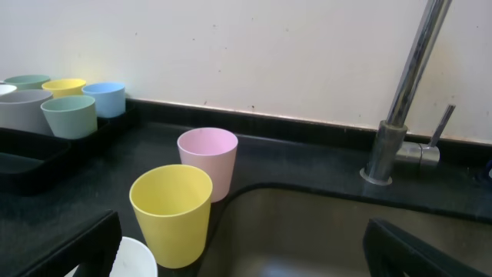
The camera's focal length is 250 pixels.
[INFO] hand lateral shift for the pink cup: Left: 46 millimeters
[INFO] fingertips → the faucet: 328 millimeters
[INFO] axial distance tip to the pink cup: 177 millimeters
